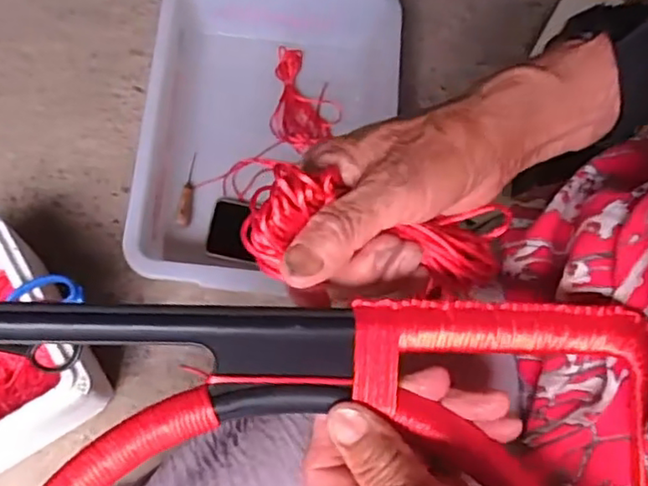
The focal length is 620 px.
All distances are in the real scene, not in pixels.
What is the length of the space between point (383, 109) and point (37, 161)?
473 mm

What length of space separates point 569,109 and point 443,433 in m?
0.160

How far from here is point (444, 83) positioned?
926 mm

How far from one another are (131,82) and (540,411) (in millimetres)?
741

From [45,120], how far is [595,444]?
2.567 feet

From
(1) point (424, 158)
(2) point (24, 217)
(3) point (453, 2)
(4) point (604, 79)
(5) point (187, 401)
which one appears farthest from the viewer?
(3) point (453, 2)

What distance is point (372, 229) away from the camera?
0.274m

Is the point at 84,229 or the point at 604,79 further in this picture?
the point at 84,229

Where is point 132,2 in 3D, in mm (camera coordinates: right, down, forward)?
(-284, -351, 913)

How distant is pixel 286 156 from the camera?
2.777ft

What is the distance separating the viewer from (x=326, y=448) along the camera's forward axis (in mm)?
257

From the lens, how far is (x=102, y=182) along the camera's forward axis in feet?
2.639

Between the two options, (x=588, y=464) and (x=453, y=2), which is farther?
(x=453, y=2)

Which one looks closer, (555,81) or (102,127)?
(555,81)

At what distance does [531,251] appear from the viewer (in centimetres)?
33.6

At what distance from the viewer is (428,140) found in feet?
0.923

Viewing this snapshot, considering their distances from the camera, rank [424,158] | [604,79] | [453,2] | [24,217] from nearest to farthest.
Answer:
[424,158], [604,79], [24,217], [453,2]

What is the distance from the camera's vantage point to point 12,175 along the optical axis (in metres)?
0.799

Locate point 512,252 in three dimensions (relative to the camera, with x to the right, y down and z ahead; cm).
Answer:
(9.7, 0.6, 34.0)

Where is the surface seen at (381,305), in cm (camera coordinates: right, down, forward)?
(2.3, 2.8, 27.0)

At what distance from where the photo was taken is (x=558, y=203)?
0.350 metres

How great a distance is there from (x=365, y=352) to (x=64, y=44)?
796 mm

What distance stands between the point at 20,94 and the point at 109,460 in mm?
758
